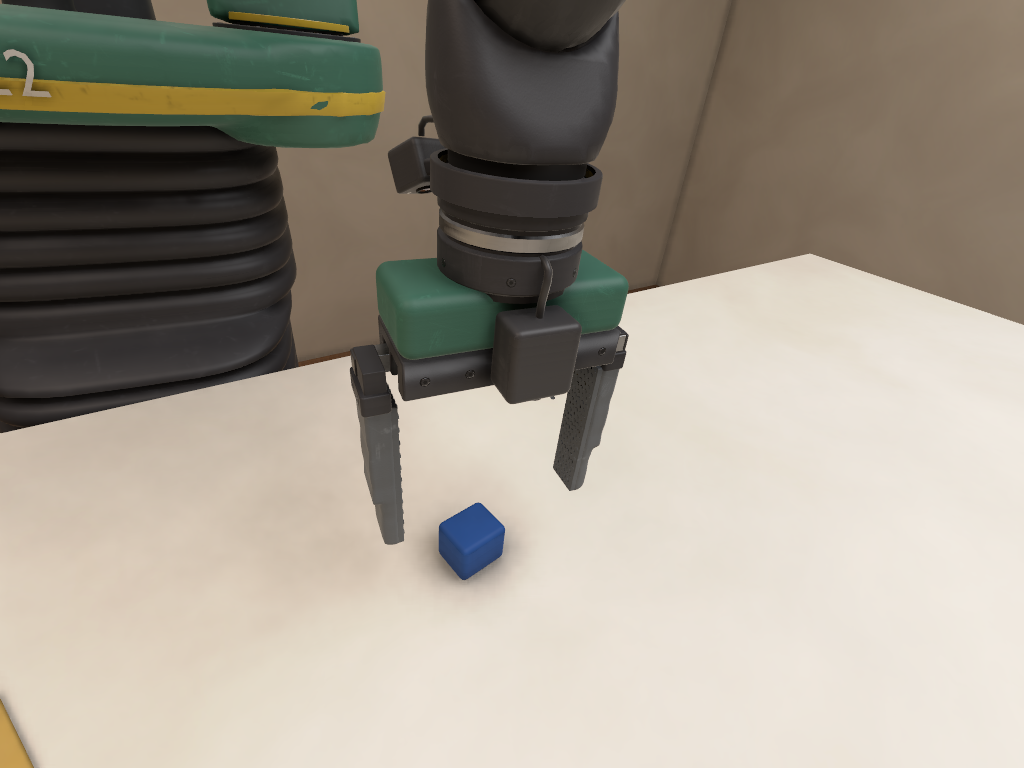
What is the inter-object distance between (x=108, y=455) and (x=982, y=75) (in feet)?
8.17

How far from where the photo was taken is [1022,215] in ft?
5.25

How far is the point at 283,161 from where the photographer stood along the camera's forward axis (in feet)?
4.96

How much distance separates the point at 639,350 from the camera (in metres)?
0.64

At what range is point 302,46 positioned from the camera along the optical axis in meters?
0.41

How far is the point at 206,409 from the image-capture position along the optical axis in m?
0.47

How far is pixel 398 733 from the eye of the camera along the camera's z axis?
25.9 cm

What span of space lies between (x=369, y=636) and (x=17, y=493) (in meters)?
0.30

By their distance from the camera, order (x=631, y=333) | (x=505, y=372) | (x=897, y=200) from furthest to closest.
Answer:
(x=897, y=200)
(x=631, y=333)
(x=505, y=372)

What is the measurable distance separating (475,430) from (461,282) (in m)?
0.29

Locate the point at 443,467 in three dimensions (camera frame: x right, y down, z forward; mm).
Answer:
(-61, 74, 429)

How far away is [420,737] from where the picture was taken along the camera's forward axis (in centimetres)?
25.8

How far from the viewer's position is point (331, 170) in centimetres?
160.2

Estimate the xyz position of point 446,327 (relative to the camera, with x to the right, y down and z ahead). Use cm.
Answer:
(-2.7, -2.3, 19.5)

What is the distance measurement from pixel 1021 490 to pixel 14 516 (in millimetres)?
870

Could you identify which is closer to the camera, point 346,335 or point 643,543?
point 643,543

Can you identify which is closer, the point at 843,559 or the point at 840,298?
the point at 843,559

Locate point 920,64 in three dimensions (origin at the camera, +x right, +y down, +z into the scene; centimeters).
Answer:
(145.3, -113.7, 171.2)

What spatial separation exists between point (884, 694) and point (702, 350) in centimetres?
43.4

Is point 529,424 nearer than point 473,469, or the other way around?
point 473,469

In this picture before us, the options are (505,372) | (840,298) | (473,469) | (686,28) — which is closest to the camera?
(505,372)

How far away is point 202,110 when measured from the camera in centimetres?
38.7

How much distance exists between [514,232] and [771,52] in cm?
261.5
